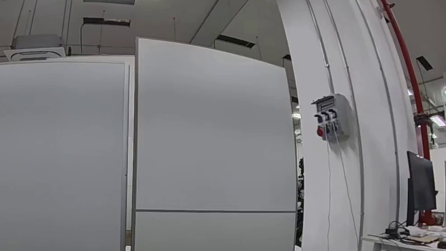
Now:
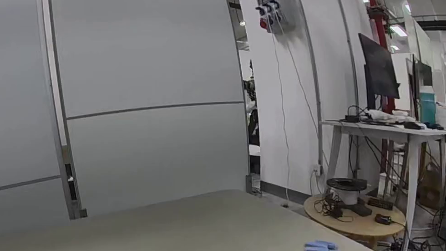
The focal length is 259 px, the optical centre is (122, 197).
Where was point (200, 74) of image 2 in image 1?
[260, 183]
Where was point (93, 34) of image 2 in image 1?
[172, 133]
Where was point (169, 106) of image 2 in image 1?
[229, 211]
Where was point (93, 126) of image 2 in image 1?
[158, 221]
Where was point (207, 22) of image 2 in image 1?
[272, 131]
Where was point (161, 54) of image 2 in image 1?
[229, 160]
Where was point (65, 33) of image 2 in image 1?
[146, 127]
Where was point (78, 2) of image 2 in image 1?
[162, 97]
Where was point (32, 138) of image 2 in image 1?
[99, 221]
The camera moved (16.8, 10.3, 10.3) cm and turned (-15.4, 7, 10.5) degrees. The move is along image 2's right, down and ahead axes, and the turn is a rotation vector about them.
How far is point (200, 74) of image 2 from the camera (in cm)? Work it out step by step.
In image 1: (260, 183)
Lens distortion: too large to triangulate
Depth ≈ 144.2 cm
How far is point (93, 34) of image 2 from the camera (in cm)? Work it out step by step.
In image 1: (172, 133)
Lens distortion: too large to triangulate
Depth ≈ 124.0 cm
